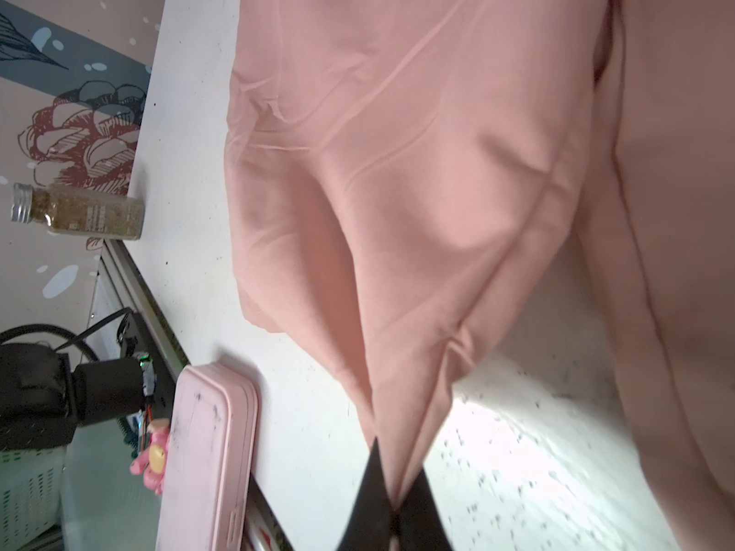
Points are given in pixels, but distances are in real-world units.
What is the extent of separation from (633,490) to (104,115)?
712 mm

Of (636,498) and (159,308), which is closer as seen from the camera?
(636,498)

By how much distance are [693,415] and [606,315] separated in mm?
38

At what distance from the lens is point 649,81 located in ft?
0.30

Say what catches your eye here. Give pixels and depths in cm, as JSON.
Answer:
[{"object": "small bottle", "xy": [77, 212], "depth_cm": 41.0}]

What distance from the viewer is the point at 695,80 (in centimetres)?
8.6

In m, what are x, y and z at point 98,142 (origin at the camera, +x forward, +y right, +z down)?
(0.520, -0.417, -0.196)

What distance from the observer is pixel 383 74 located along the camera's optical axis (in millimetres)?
148

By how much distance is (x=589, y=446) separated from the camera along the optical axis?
117 mm

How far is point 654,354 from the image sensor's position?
99 millimetres

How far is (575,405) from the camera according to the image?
12.0cm

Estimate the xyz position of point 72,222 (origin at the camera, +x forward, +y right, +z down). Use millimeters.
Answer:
(410, -357, -62)

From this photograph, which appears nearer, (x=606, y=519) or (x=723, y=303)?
(x=723, y=303)

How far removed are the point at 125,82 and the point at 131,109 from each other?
0.04 meters

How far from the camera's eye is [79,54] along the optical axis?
46.4 centimetres

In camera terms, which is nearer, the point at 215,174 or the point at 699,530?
the point at 699,530

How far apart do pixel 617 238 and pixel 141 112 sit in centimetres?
67.2

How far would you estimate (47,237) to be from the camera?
53.8cm
